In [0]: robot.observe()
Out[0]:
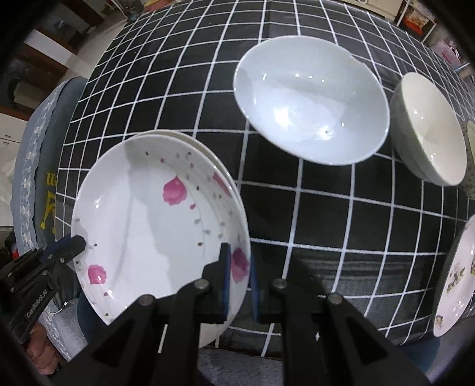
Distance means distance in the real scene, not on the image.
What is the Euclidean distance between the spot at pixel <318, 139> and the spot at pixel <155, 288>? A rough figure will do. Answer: 7 inches
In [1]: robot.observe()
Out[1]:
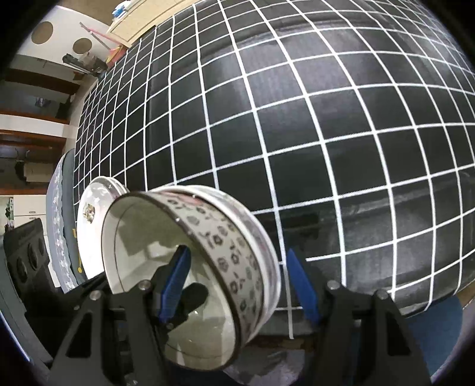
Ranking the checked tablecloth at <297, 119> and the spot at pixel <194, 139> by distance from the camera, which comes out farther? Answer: the spot at pixel <194, 139>
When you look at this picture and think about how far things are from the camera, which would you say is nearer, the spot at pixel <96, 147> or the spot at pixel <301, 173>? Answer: the spot at pixel <301, 173>
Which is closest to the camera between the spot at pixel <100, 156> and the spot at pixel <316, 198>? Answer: the spot at pixel <316, 198>
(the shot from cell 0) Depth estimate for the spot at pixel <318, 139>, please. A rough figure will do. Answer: 5 inches
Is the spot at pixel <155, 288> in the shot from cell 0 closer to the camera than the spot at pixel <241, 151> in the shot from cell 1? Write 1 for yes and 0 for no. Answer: 1
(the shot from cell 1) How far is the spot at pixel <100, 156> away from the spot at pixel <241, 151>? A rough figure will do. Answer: 12 inches
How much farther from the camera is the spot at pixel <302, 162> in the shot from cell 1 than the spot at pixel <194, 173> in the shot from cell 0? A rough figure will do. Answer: 1 inch
